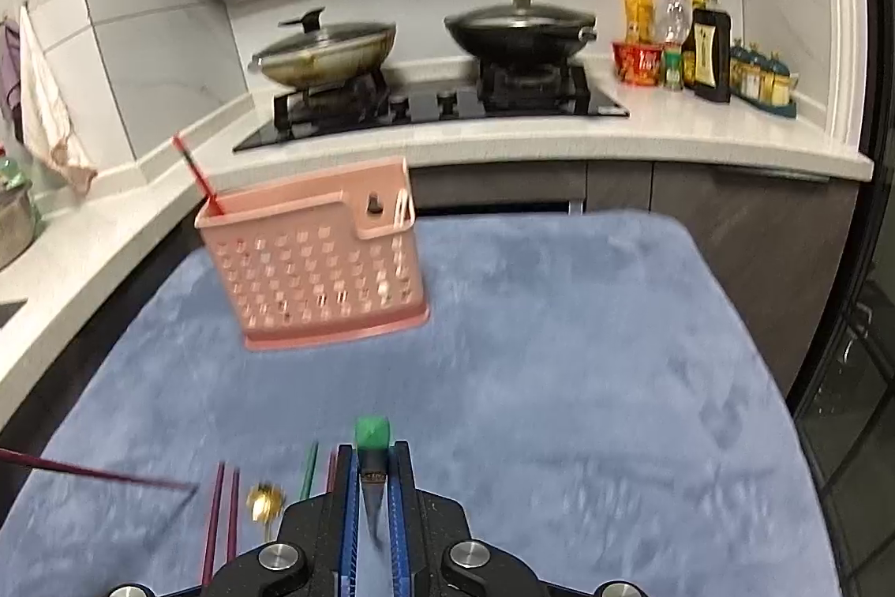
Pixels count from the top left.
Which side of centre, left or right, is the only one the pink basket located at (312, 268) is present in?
Left.
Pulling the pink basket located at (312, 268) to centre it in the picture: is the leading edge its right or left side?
Right.
